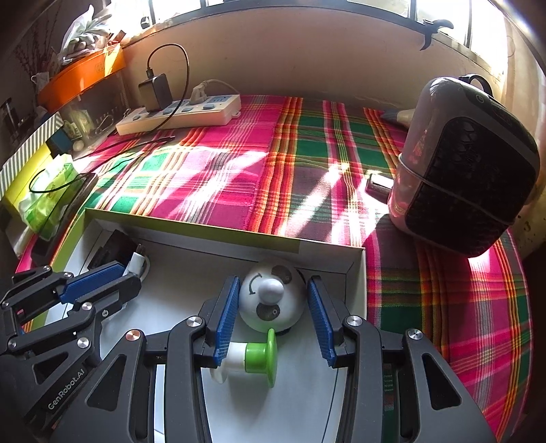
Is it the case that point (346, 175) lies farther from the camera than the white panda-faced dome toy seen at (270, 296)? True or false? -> True
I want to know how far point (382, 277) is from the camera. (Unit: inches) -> 5.3
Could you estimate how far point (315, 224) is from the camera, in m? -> 0.165
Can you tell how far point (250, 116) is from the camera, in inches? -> 11.4
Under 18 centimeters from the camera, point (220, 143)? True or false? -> False
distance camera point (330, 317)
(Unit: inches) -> 3.2
